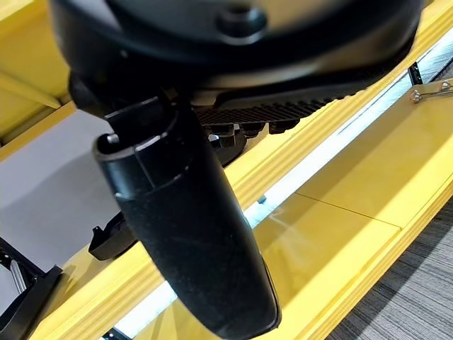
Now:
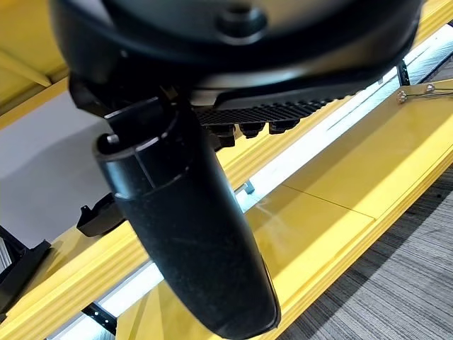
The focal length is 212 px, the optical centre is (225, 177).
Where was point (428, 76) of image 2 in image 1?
[440, 73]
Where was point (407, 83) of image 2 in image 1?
[419, 82]
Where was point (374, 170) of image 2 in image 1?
[394, 174]
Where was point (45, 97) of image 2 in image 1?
[56, 118]
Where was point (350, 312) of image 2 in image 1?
[380, 329]
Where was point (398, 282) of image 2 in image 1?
[430, 296]
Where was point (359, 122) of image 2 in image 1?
[372, 125]
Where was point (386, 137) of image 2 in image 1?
[403, 139]
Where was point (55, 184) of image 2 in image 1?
[67, 203]
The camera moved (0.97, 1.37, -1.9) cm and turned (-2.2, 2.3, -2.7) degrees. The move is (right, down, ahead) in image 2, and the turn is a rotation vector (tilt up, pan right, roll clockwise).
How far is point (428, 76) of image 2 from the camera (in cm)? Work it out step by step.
Match in image 1: (440, 73)
Lens distortion: small
Without the rotation = (440, 73) rotated by (2.2, -2.3, 2.7) degrees = (432, 77)
Shift in x = 432 - 428 = 4 px, too small to triangulate
Depth by eye ≈ 121.8 cm
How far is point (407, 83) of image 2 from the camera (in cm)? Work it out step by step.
Match in image 1: (419, 82)
Lens distortion: small
Without the rotation = (419, 82) rotated by (2.2, -2.3, 2.7) degrees = (411, 85)
Shift in x = 411 - 407 = 4 px, too small to triangulate
Depth by eye ≈ 105.8 cm
